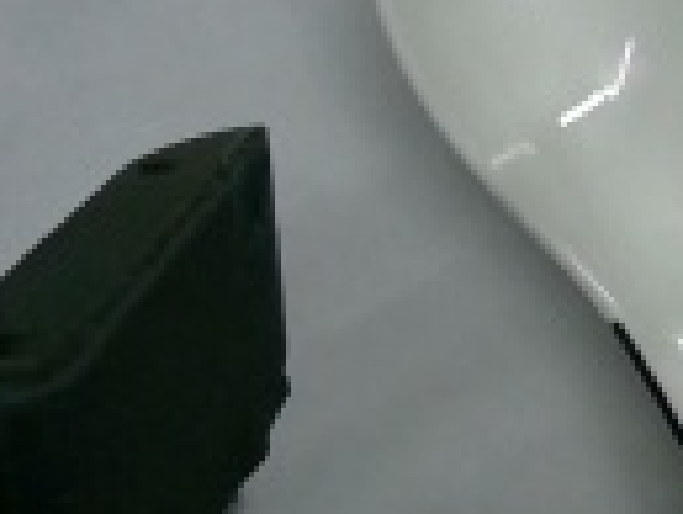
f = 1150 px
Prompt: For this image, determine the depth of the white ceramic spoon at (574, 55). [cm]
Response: approximately 14.6 cm

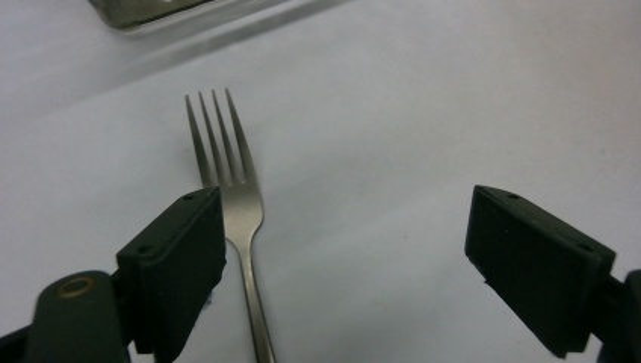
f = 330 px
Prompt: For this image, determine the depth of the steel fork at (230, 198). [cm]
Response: approximately 14.4 cm

